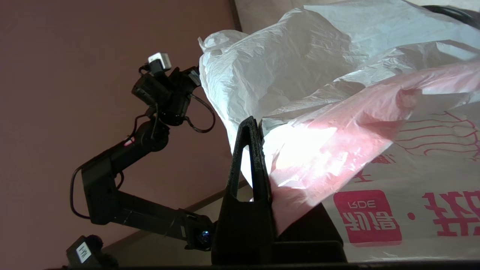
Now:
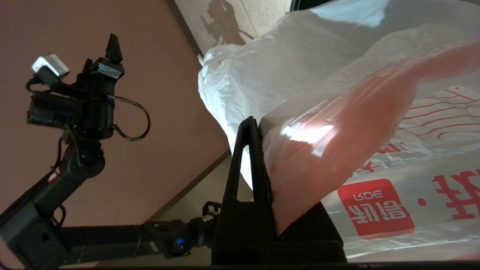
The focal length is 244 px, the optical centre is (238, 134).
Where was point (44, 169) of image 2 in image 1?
[110, 142]
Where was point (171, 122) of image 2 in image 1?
[216, 134]
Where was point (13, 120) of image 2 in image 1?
[102, 98]
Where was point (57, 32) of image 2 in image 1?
[153, 42]
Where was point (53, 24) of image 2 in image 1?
[152, 35]
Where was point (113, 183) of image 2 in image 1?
[156, 171]
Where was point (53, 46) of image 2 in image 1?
[147, 50]
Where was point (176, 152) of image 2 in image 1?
[212, 162]
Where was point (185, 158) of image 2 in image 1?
[219, 170]
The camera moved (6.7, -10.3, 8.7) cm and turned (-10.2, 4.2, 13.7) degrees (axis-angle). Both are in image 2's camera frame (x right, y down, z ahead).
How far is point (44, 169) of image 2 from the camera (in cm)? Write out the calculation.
In image 1: (110, 142)
Lens distortion: small
With the camera's turn undone = (110, 142) rotated by (10.2, -4.2, -13.7) degrees = (87, 132)
Parallax in x = 87 - 44 = 43 px
Pixels from centre = 87 - 238 = -151 px
Depth = (focal length * move right - pixels from centre * move ahead) / parallax = (244 * 6.7 - (-151) * 8.7) / 43 = (1634.8 - (-1313.7)) / 43 = 2948.5 / 43 = 68.6 cm
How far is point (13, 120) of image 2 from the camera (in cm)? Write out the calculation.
In image 1: (102, 98)
Lens distortion: small
With the camera's turn undone = (102, 98) rotated by (10.2, -4.2, -13.7) degrees = (62, 88)
Parallax in x = 62 - 13 = 49 px
Pixels from centre = 62 - 238 = -176 px
Depth = (focal length * move right - pixels from centre * move ahead) / parallax = (244 * 6.7 - (-176) * 8.7) / 49 = (1634.8 - (-1531.2)) / 49 = 3166 / 49 = 64.6 cm
